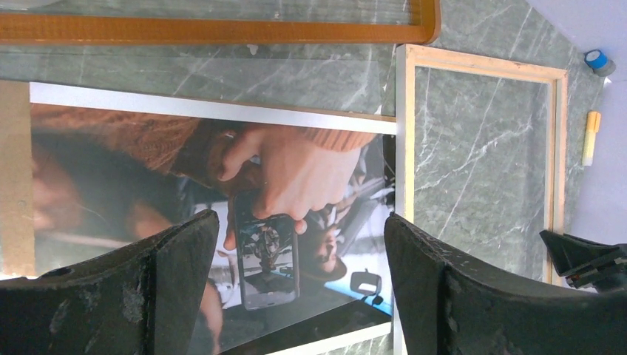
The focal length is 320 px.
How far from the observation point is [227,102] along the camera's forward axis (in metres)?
0.324

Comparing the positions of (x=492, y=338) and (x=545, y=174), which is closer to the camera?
(x=492, y=338)

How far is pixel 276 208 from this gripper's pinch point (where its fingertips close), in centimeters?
21.3

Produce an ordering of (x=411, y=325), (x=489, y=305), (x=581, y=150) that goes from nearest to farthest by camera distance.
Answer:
(x=489, y=305) → (x=411, y=325) → (x=581, y=150)

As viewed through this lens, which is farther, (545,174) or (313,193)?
(545,174)

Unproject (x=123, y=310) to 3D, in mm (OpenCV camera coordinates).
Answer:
(-45, 31, 75)

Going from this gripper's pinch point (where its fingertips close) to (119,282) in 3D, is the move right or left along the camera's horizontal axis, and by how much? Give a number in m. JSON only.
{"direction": "left", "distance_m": 0.039}

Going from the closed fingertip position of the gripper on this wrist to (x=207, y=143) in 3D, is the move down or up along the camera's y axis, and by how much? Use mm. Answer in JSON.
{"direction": "up", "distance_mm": 53}

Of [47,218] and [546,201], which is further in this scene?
[546,201]

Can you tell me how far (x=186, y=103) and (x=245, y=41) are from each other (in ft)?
0.275

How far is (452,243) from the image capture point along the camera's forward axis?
517 millimetres

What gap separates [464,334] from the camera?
70 mm

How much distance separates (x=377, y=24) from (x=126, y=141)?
30.1cm

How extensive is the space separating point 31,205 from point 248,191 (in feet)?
0.597

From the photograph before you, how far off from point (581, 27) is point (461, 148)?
365 millimetres

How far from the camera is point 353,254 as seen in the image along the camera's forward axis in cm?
41.6

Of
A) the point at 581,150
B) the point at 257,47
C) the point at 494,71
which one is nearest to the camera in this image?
the point at 257,47

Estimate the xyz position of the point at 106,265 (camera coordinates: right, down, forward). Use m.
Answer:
(-0.053, 0.022, 0.082)

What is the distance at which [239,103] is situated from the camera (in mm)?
331

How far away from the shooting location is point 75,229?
27.3 cm

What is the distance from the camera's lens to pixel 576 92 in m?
0.660

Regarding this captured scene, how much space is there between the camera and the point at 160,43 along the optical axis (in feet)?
0.920

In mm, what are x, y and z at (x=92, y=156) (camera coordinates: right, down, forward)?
(-190, -20, 273)

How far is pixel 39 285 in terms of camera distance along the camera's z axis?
0.199ft

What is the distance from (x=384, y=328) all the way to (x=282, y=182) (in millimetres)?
268

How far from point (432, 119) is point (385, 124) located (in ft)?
0.316

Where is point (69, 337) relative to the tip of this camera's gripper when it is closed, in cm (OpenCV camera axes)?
(-4.0, 1.3, -8.9)
